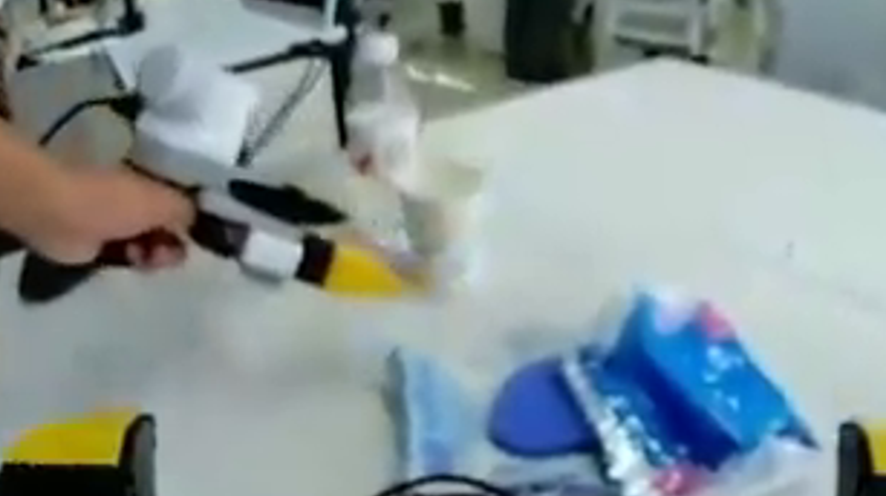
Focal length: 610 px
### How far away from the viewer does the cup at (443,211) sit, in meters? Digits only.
0.432

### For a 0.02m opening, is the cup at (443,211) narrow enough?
No.

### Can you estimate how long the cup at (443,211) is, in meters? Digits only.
0.106

